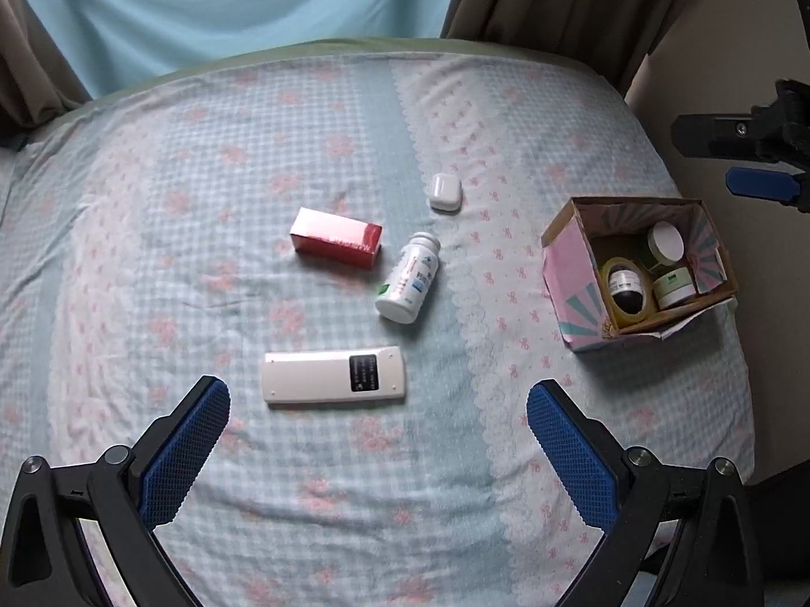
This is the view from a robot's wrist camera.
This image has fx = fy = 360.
**Question:** Grasp planning: width of the white air-conditioner remote at (365, 373)?
A) 2.4 cm
B) 5.6 cm
C) 1.6 cm
D) 3.7 cm
**Answer:** B

**Question:** Please report the distance between the lens and the white air-conditioner remote at (365, 373).
A) 126.9 cm
B) 234.6 cm
C) 37.2 cm
D) 68.7 cm
**Answer:** C

**Question:** Estimate the camera's range to the light blue cloth at (199, 9).
A) 65.1 cm
B) 36.2 cm
C) 11.2 cm
D) 20.2 cm
**Answer:** A

**Question:** Measure longest side of the white air-conditioner remote at (365, 373).
A) 8.0 cm
B) 15.7 cm
C) 30.9 cm
**Answer:** B

